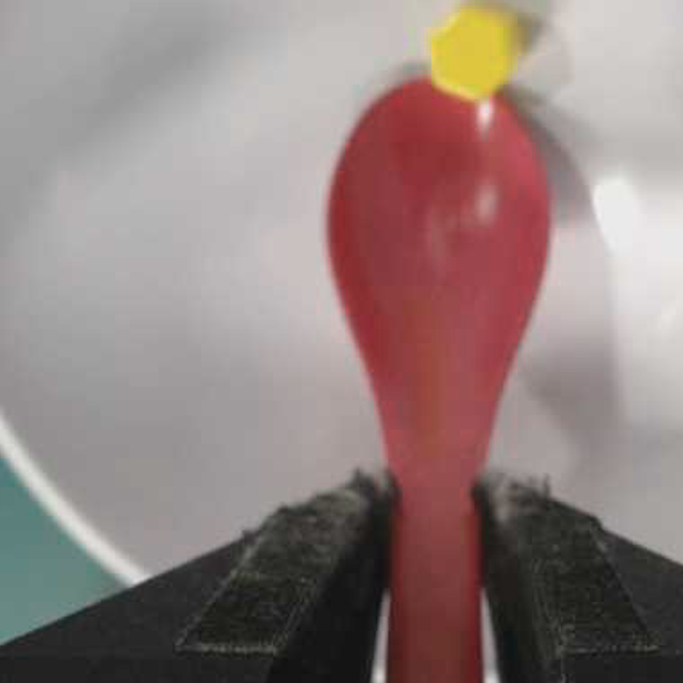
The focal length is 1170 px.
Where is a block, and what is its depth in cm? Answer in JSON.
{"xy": [473, 53], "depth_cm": 18.7}
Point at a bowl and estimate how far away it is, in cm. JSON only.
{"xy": [121, 304], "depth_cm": 19.9}
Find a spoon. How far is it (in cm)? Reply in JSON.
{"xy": [439, 214], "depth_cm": 17.4}
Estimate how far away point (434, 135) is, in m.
0.18
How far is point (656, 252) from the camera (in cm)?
19.9
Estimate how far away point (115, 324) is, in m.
0.20
